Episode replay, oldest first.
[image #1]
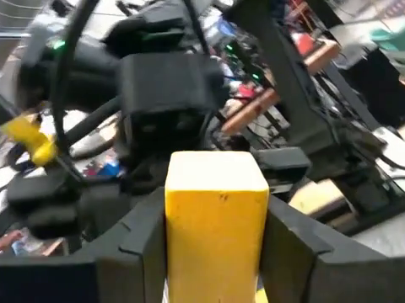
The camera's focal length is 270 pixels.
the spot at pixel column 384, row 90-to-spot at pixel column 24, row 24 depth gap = 436 millimeters
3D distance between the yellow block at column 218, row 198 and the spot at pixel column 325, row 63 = 1655 millimeters
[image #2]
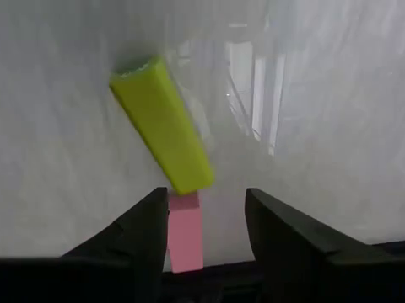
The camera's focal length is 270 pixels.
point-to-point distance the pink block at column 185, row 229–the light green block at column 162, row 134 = 70 millimeters
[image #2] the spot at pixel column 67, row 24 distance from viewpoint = 111 millimeters
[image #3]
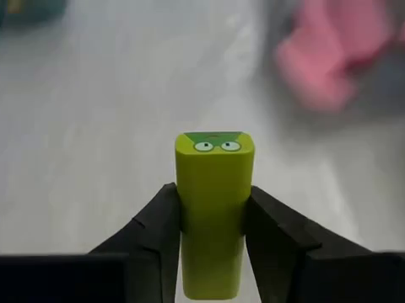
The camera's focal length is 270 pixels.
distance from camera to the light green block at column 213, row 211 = 89 millimeters
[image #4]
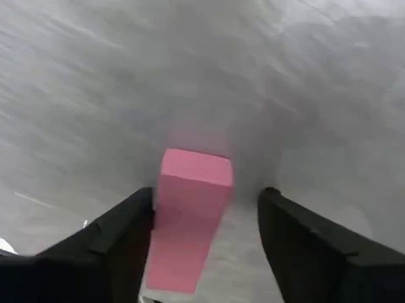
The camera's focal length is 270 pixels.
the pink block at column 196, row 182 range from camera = 81 millimeters
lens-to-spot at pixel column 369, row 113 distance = 87 millimeters
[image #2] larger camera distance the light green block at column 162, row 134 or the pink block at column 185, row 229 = the pink block
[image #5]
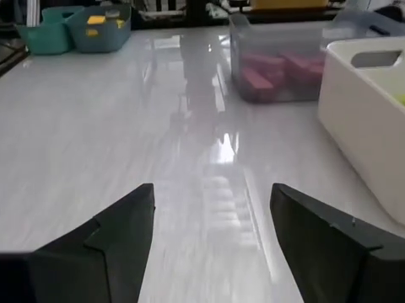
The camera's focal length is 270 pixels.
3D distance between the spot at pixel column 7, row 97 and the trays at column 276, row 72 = 377 millimeters
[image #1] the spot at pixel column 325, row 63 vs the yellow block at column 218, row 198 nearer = the yellow block at column 218, row 198
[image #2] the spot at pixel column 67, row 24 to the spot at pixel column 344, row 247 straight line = 125 millimeters
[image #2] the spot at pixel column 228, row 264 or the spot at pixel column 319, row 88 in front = the spot at pixel column 319, row 88
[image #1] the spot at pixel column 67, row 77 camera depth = 177 millimeters
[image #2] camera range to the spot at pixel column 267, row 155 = 173 millimeters
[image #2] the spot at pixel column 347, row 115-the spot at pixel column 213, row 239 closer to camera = the spot at pixel column 347, row 115
